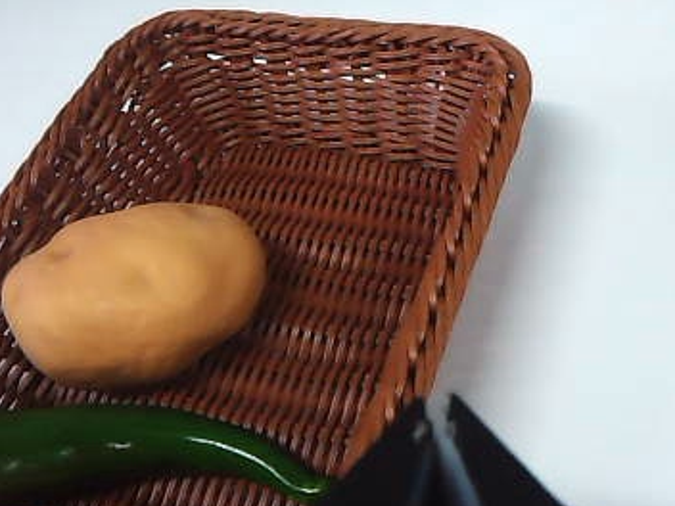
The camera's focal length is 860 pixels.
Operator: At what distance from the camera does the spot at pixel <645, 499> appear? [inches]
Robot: About 11.3 in
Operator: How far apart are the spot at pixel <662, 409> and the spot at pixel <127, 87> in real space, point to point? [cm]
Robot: About 26.5 cm
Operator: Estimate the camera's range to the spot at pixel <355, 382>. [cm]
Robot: About 32.8 cm
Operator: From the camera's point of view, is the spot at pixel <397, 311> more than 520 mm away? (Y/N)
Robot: N
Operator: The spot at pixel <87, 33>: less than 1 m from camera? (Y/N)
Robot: Y
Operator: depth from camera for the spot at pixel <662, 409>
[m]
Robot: About 0.305 m
